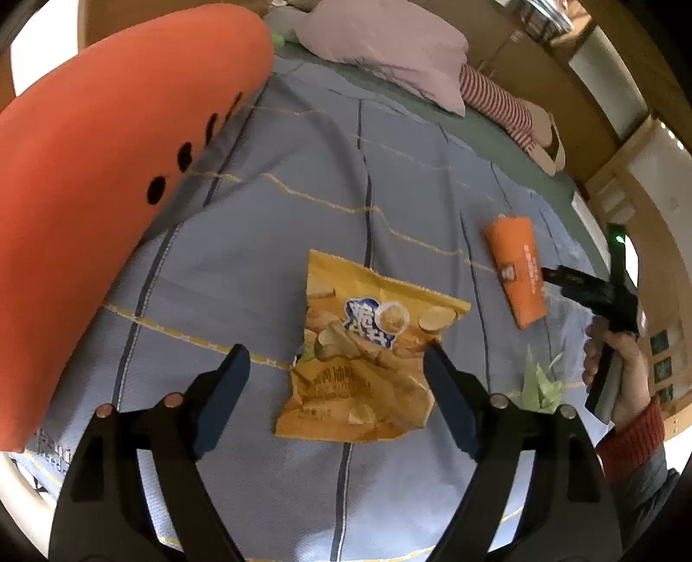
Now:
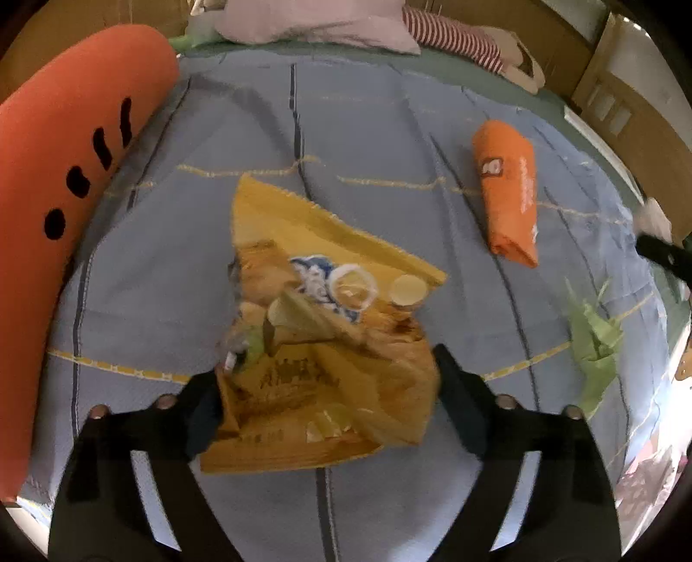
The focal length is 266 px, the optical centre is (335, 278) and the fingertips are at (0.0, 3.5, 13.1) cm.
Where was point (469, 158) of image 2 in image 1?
[482, 239]
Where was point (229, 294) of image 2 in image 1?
[303, 301]
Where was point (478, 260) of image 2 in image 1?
[471, 317]
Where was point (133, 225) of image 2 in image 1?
[219, 216]
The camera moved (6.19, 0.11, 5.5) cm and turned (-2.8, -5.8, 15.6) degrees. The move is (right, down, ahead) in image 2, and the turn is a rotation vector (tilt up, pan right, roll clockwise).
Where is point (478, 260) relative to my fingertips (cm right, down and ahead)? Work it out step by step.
Same point in image 1: (471, 317)
Lens distortion: too large to triangulate
Depth by eye ≈ 17.9 cm
Right of the camera ≈ 10.8 cm
Down from the camera ≈ -1.3 cm
Offset = (right, down, depth) - fingertips = (10.8, -1.3, 17.9) - (0.0, 3.5, 13.1) = (10.8, -4.8, 4.8) cm
Between the fingers? no
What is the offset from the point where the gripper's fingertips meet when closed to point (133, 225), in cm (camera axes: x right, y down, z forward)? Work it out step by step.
Same point in image 1: (219, 216)
Lens distortion: too large to triangulate
Depth by eye ≈ 15.0 cm
Right of the camera ≈ -14.8 cm
Down from the camera ≈ -3.9 cm
Offset = (right, down, depth) - fingertips = (-14.8, -3.9, 15.0) - (0.0, 3.5, 13.1) = (-14.8, -7.4, 1.9) cm
Between the fingers? no
